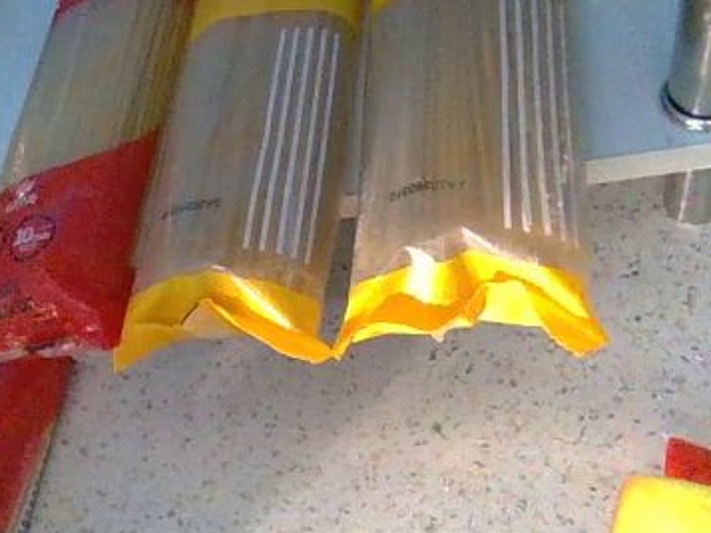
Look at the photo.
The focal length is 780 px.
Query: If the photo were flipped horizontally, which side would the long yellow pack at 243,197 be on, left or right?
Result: right
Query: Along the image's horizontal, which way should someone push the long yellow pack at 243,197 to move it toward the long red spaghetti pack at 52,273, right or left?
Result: left
